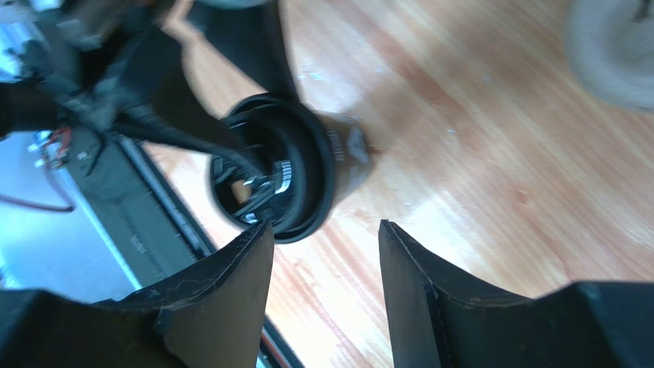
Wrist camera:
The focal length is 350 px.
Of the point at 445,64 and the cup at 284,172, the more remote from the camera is the point at 445,64.
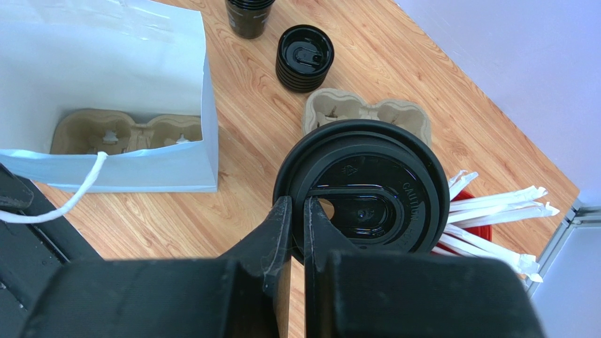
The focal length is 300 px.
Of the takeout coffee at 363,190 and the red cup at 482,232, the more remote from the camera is the red cup.
